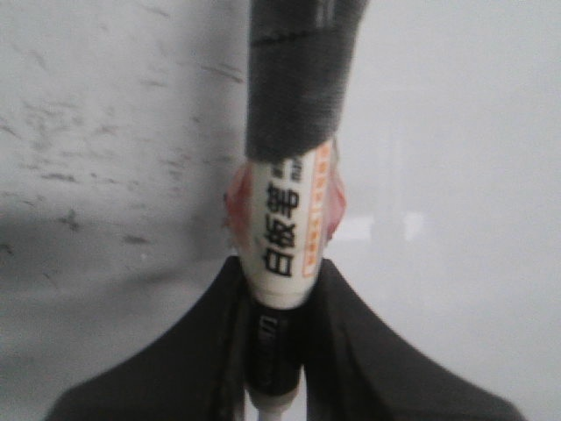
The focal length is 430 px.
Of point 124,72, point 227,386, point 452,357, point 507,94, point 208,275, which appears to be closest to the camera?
point 227,386

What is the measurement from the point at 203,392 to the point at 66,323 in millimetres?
129

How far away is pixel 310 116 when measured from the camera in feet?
0.228

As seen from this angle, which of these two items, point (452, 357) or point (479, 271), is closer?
point (479, 271)

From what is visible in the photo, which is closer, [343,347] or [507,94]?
[343,347]

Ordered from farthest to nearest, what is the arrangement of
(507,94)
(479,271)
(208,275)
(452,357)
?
(452,357), (479,271), (208,275), (507,94)

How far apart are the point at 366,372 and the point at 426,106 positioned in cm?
9.6

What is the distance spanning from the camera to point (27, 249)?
0.140 m

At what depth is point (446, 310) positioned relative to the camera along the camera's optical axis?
19.3 cm

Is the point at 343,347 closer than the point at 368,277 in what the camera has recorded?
Yes

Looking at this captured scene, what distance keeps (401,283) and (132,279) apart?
0.106m

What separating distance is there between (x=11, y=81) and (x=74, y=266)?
0.064 meters

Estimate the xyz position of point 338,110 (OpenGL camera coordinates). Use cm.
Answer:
(1.0, 1.3, -7.2)

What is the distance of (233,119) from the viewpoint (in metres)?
0.125

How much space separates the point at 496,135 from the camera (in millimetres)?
145

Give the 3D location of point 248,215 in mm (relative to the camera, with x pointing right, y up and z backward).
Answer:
(-6, -5, -84)

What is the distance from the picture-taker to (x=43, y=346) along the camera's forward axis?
166 millimetres

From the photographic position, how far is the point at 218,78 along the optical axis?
0.118 metres

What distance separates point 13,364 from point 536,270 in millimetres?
217

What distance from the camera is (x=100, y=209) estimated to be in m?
0.136

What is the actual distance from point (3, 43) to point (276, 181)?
0.268 ft

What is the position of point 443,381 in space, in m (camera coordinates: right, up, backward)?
(0.023, -0.027, -0.062)

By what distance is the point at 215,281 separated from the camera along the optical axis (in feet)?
0.318
